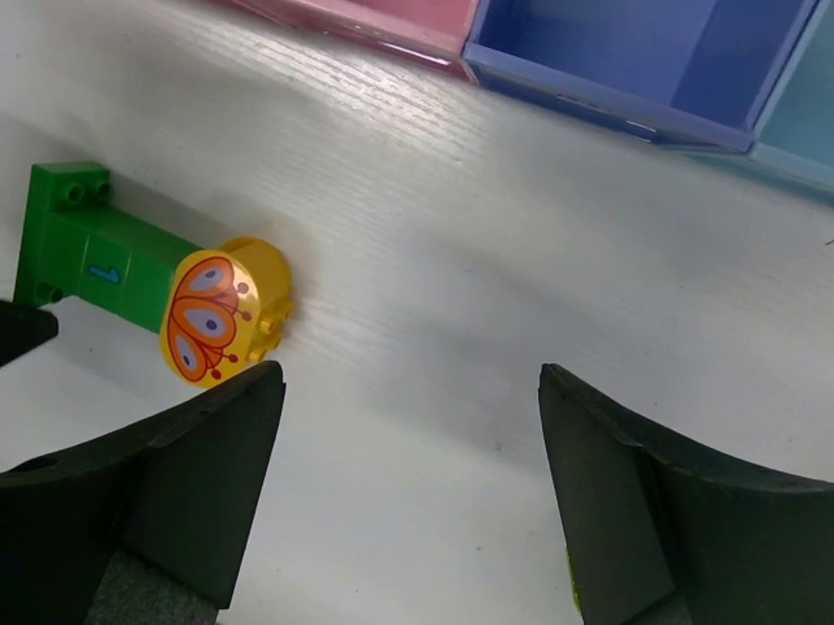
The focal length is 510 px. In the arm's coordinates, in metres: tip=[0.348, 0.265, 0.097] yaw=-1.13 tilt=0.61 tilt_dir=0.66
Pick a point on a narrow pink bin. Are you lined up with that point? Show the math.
Narrow pink bin: pixel (421, 31)
Where the gripper would land, going straight down: (444, 303)
Error right in the image ~ 0.004 m
Error up in the image ~ 0.090 m
Image right, in the arm's axes = (cos(yaw), sin(yaw)) = (cos(-1.13), sin(-1.13)) = (0.427, -0.904)
Image up, in the arm's axes = (-sin(yaw), cos(yaw)) = (0.904, 0.427)
Move = error right * image right + error up * image up = 0.004 * (0.427, -0.904) + 0.090 * (0.904, 0.427) = (0.083, 0.035) m
Target = tip + move = (0.348, 0.265) + (0.083, 0.035) = (0.431, 0.300) m
Length of the move = sqrt(0.083**2 + 0.035**2) = 0.090 m
Lined up (within 0.02 m)? 0.090 >= 0.02, so no
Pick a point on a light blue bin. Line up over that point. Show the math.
Light blue bin: pixel (789, 156)
Where the gripper would land, going straight down: (444, 303)
Error right in the image ~ 0.094 m
Error up in the image ~ 0.061 m
Image right, in the arm's axes = (cos(yaw), sin(yaw)) = (cos(-1.13), sin(-1.13)) = (0.427, -0.904)
Image up, in the arm's axes = (-sin(yaw), cos(yaw)) = (0.904, 0.427)
Move = error right * image right + error up * image up = 0.094 * (0.427, -0.904) + 0.061 * (0.904, 0.427) = (0.095, -0.059) m
Target = tip + move = (0.348, 0.265) + (0.095, -0.059) = (0.443, 0.206) m
Length of the move = sqrt(0.095**2 + (-0.059)**2) = 0.112 m
Lined up already (within 0.02 m)? 0.112 >= 0.02, so no
